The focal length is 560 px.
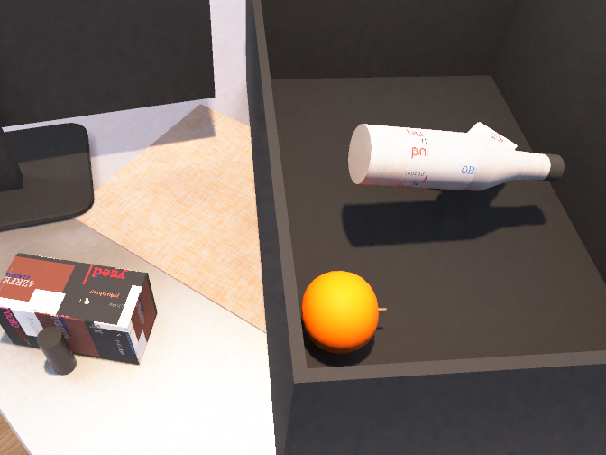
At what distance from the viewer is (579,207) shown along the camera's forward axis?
0.694 metres

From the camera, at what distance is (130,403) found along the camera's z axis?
52.3 cm

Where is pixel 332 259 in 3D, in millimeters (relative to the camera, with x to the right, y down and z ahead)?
(34, 37, 646)

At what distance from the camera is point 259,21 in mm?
560

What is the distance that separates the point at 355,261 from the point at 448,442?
25.6 cm

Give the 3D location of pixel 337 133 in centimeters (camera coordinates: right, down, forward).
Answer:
(4.9, -13.3, 79.0)

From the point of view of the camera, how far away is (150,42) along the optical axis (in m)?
0.605

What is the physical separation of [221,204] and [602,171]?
0.445 meters

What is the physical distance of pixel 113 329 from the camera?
49.7 centimetres

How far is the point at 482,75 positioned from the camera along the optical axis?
0.904 m

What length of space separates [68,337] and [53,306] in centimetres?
4.0

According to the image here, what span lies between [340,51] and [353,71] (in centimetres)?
4.3

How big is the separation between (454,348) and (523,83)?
429mm

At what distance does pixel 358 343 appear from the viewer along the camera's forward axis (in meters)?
0.529

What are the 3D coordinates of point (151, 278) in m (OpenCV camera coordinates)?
(-0.170, 0.057, 0.614)

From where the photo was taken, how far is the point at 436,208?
71.1 cm

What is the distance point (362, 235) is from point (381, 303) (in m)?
0.097

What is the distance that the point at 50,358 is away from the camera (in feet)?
1.667
